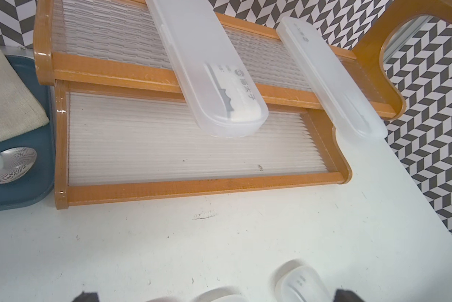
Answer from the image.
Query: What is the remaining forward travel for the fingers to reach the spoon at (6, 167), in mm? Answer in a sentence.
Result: Projected onto the approach axis, the distance from the fingertips to the spoon at (6, 167) comes to 175 mm.
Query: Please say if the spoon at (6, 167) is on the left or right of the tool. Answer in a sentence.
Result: Relative to the end effector, the spoon at (6, 167) falls on the left.
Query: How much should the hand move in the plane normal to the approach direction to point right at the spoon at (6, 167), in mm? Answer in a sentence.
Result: To center the spoon at (6, 167) on the tool axis, the gripper moves 218 mm left and 45 mm down.
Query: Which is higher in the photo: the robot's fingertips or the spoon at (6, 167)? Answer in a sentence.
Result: In the photo, the spoon at (6, 167) appears higher than the robot's fingertips.
